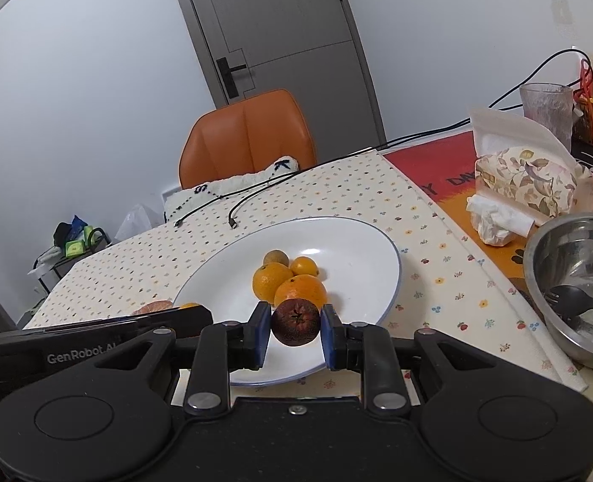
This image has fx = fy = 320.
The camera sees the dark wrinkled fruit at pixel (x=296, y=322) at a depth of 0.126 m.
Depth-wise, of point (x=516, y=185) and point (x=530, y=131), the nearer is point (x=530, y=131).
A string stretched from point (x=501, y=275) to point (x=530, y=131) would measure 0.147 m.
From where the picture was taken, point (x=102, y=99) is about 1.468 m away.
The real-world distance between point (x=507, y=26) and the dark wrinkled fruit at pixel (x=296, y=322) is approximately 0.894 m.
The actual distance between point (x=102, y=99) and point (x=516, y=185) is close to 1.980 m.
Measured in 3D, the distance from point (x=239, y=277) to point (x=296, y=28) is 1.651 m.
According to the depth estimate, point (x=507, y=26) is 0.534 m from the camera.
